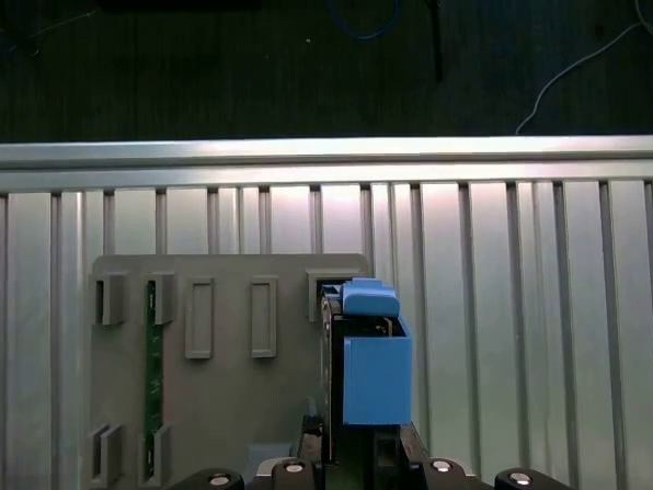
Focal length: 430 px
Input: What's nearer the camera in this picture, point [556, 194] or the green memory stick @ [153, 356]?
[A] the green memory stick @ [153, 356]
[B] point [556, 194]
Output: A
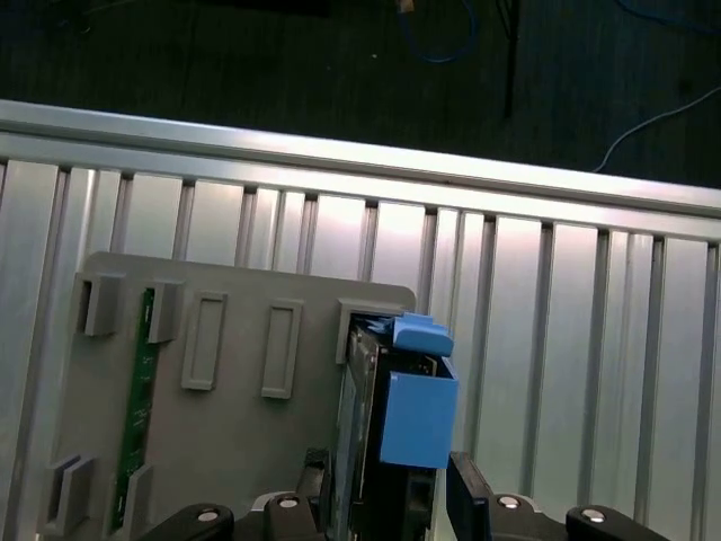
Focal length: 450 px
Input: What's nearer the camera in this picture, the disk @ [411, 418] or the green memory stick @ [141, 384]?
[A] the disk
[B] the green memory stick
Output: A
